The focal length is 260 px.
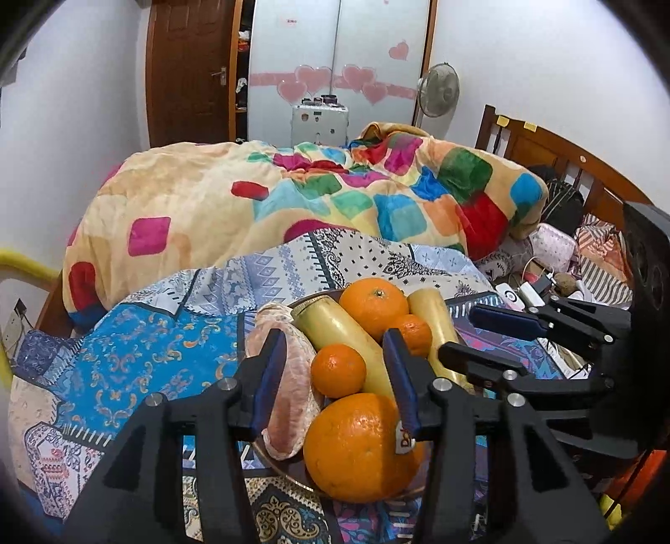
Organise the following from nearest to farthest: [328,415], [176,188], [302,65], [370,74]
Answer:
[328,415] → [176,188] → [302,65] → [370,74]

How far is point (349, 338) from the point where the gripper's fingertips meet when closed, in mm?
45

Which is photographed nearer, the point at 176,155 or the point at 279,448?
the point at 279,448

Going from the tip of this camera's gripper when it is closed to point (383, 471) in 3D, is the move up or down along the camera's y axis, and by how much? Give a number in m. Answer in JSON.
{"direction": "down", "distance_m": 0.059}

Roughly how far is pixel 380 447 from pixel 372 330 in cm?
10.3

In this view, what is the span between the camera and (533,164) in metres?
0.989

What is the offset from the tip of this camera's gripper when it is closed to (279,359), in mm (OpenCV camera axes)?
(-25, 6, -21)

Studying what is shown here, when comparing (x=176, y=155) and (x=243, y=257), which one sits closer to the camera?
(x=243, y=257)

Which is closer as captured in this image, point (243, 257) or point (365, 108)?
point (243, 257)

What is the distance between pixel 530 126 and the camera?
0.926 metres

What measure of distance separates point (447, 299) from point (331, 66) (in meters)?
1.942

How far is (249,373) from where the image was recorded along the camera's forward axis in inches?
3.36

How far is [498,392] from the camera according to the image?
9.7 cm

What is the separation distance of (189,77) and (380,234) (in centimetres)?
240.6

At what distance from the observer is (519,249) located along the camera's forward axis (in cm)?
61.8

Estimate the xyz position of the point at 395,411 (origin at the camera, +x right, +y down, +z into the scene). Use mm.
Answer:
(30, 72, 116)

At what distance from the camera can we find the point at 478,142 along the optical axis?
1.339m

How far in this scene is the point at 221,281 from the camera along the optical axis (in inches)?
13.90

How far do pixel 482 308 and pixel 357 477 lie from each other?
131 millimetres

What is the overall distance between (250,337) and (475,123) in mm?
1842

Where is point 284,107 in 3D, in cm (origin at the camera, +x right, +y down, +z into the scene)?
(-37.6, -118.7, 158.7)

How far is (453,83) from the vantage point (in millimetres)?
1264

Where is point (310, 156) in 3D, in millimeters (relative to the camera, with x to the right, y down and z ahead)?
(-94, -411, 868)

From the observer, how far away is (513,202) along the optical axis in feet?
1.601

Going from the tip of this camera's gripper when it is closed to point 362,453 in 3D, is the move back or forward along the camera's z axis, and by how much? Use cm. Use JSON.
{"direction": "back", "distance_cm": 3.4}

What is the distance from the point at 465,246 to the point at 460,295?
0.297 meters

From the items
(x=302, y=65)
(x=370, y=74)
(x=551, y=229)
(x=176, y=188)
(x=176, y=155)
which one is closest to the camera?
(x=176, y=188)
